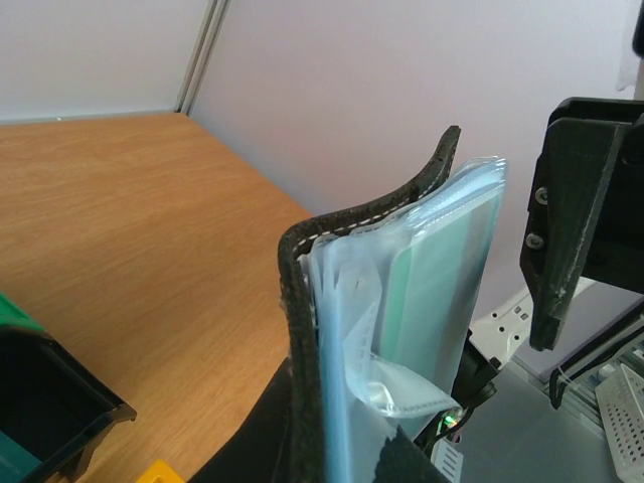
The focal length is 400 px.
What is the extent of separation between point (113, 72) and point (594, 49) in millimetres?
822

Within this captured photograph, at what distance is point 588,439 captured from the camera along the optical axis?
28.34 inches

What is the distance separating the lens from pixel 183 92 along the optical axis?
922mm

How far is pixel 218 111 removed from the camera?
91.4 cm

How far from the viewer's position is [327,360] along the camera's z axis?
6.7cm

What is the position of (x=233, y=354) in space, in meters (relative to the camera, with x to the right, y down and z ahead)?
(-0.106, 0.146, 0.493)

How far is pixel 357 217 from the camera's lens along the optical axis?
0.278ft

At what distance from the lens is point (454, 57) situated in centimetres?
67.6

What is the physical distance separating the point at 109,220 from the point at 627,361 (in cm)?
125.5

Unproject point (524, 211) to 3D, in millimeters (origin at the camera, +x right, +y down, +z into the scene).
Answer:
(371, -48, 705)

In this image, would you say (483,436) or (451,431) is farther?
(483,436)

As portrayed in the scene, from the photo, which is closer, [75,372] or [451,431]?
[75,372]

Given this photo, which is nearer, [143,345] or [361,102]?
[143,345]

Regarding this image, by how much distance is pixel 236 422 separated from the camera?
430mm

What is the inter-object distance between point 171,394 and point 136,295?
139 mm

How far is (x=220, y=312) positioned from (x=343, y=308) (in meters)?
0.49

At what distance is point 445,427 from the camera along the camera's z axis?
0.54m
